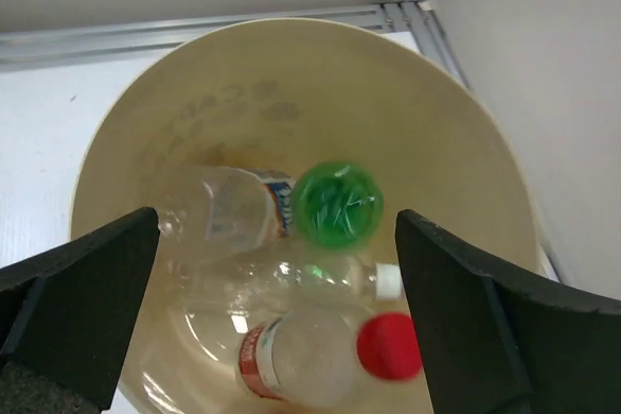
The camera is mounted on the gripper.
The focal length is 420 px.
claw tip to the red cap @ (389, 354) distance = 5 inches
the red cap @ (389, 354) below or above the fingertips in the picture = below
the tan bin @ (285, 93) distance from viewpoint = 12 inches
